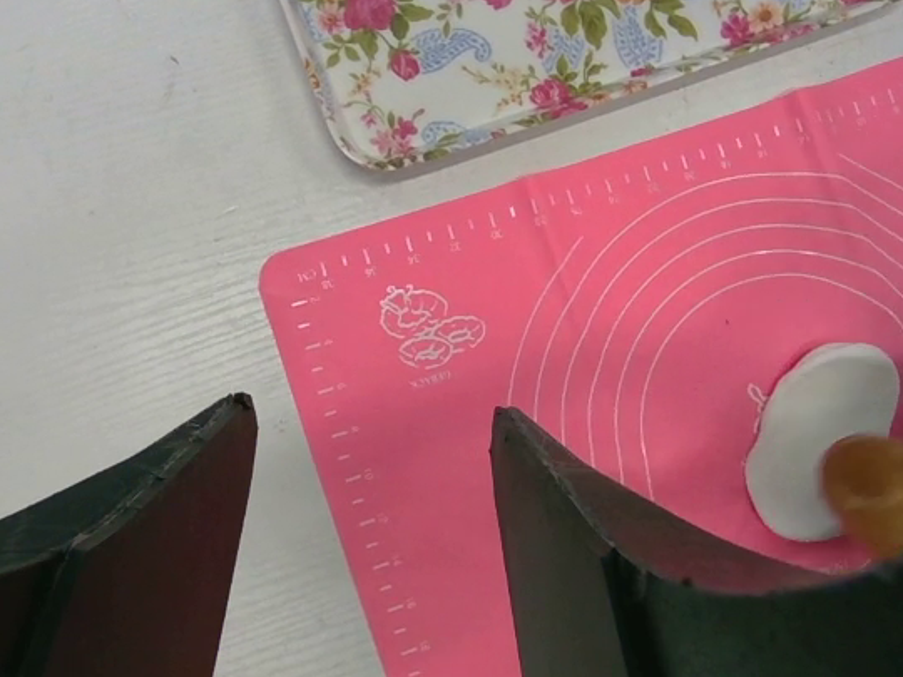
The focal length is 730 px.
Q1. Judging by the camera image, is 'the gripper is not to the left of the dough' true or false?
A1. false

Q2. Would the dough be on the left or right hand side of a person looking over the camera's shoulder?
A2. right

